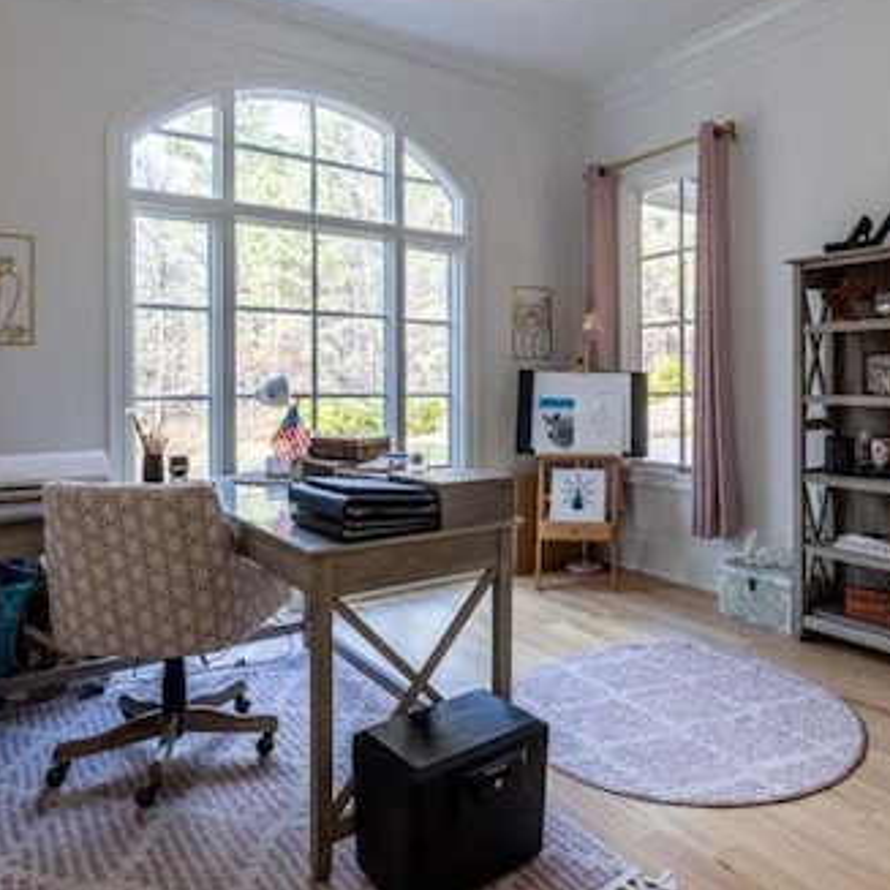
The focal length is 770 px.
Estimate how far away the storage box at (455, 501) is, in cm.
204.7
